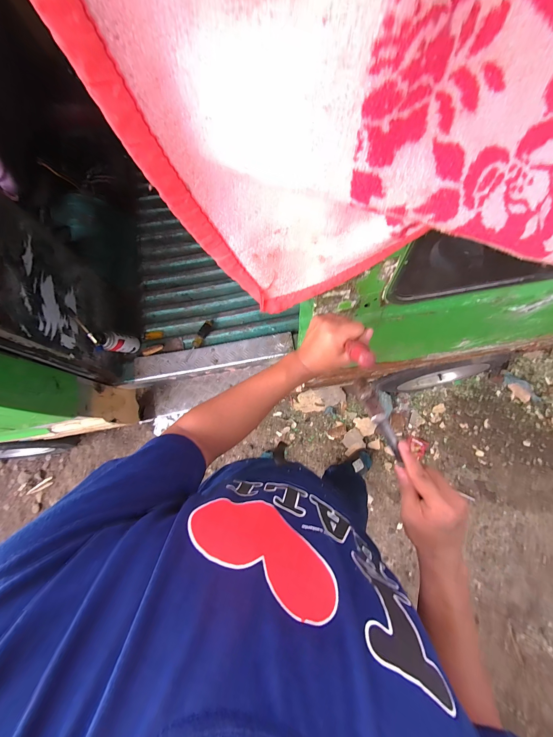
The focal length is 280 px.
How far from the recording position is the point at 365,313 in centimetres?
52.6

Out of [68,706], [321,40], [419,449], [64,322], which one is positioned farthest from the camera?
[419,449]

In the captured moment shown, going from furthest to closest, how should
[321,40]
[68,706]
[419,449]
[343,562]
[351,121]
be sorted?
[419,449] > [343,562] > [351,121] > [321,40] > [68,706]

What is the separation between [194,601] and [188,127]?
370 mm

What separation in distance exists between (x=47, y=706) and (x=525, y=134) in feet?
1.657

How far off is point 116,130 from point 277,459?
0.473 meters

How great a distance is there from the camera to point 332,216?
0.302m

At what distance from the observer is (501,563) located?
1.155 meters

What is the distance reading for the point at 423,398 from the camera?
1377 millimetres

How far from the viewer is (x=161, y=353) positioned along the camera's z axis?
99.9 centimetres

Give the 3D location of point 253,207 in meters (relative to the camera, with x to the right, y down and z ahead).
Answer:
(-0.027, -0.187, 0.319)

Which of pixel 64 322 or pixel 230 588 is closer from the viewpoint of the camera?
pixel 230 588

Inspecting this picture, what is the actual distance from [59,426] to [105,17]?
99.0 cm

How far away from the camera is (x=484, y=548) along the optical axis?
1.158m

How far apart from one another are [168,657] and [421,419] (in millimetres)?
1425

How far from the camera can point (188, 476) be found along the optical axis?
33.2 centimetres

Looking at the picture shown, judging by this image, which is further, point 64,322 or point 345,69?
point 64,322

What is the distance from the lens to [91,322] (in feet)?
2.895

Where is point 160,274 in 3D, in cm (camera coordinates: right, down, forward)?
(-46.1, -37.4, 109.2)

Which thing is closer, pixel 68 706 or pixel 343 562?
pixel 68 706

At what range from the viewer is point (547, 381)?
1361 mm

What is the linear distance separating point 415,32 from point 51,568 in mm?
396

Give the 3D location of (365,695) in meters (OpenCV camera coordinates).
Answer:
(0.054, 0.198, 0.167)
